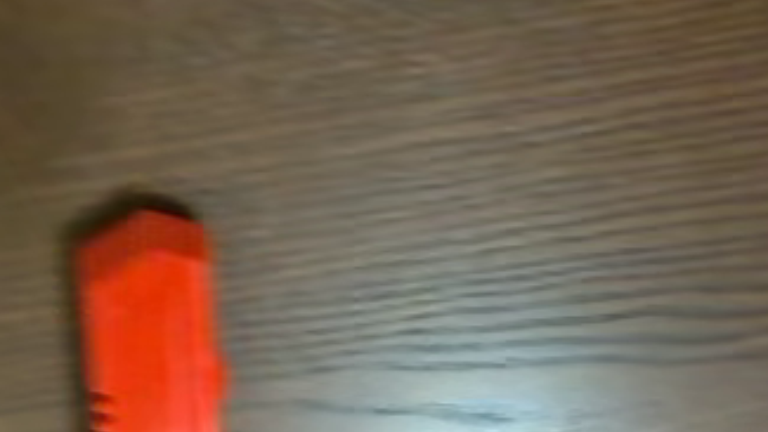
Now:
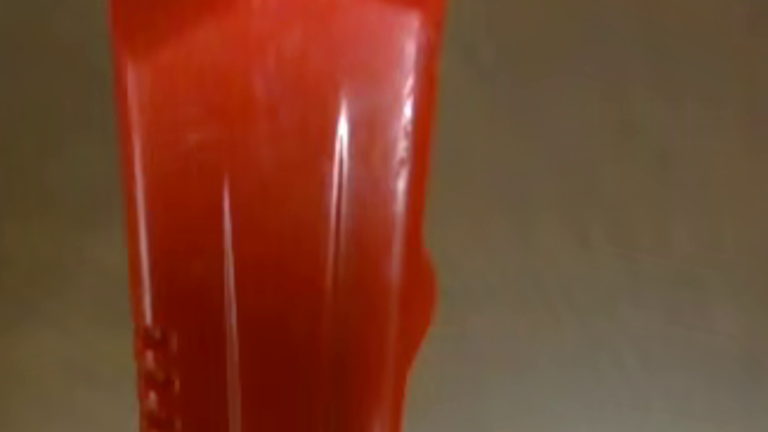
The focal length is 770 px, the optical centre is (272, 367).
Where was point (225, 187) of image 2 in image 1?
moved
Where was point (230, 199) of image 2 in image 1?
moved
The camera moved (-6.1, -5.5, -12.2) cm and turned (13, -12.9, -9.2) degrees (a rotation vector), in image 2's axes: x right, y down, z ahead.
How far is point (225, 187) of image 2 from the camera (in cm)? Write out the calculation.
Match in image 1: it moved, so can't triangulate
Depth by eye ≈ 6.5 cm
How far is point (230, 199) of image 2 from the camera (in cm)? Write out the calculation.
Match in image 1: it moved, so can't triangulate
Depth by eye ≈ 6.5 cm
